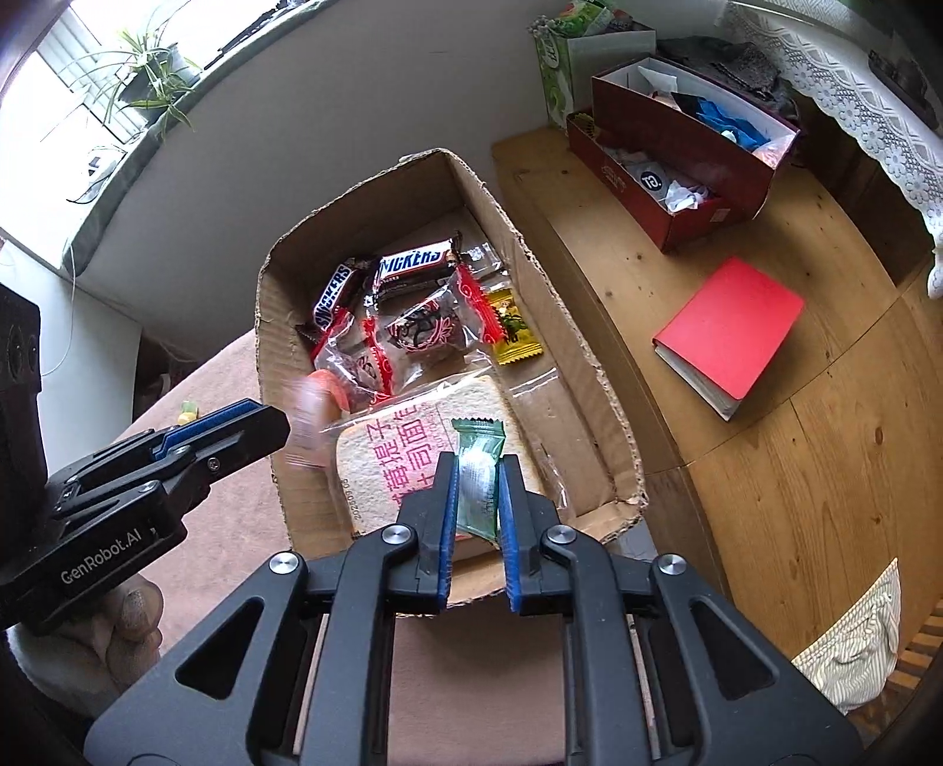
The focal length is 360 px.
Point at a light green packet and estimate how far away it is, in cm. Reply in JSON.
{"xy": [479, 437], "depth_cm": 13.0}
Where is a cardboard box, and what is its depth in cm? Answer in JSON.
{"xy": [574, 410], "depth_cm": 20.1}
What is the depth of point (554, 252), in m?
0.590
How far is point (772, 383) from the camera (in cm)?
38.9
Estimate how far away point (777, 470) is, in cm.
35.3
